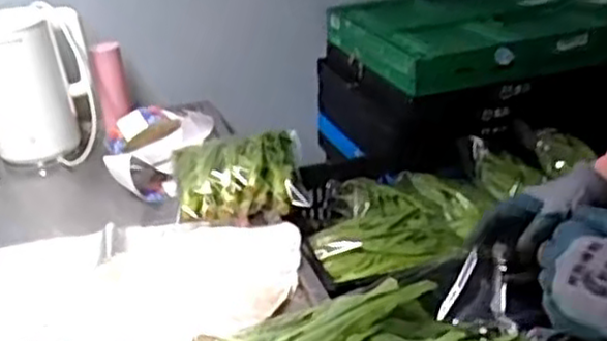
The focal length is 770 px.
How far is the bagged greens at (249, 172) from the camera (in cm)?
118.7
